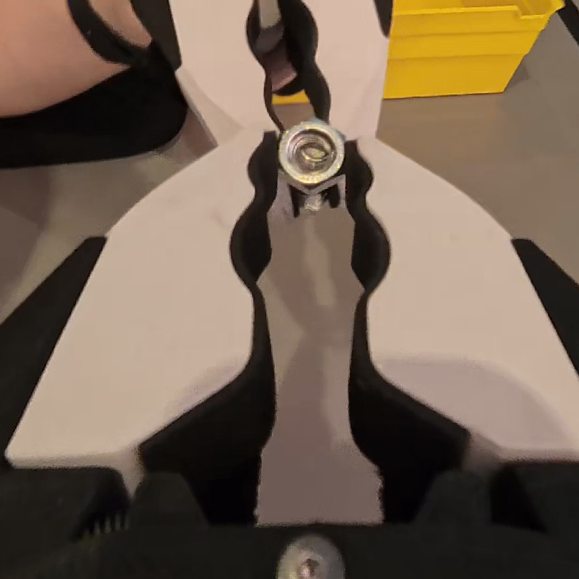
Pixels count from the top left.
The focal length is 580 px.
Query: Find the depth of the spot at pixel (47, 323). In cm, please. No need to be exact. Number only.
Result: 8
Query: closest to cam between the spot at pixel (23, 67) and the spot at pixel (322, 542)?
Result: spot at pixel (322, 542)
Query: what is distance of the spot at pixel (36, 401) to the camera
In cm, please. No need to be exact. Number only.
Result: 8
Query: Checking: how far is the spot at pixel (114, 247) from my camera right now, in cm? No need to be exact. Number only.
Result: 10
